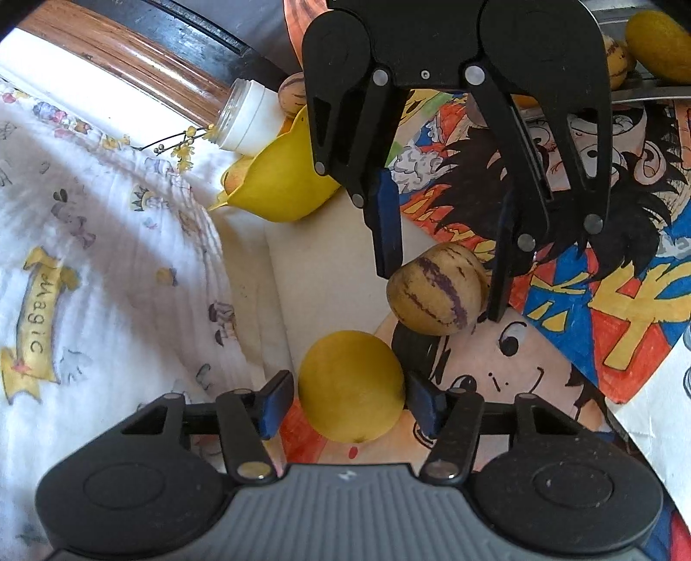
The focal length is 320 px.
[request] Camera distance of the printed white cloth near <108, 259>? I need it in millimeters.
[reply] 162 mm.
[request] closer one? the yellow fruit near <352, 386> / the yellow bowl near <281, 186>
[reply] The yellow fruit.
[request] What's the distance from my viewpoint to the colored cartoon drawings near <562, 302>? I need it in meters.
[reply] 0.123 m.
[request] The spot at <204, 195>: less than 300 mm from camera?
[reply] No.
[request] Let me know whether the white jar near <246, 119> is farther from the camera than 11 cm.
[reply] Yes.
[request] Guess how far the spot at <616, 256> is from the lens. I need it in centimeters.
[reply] 10.8 cm.
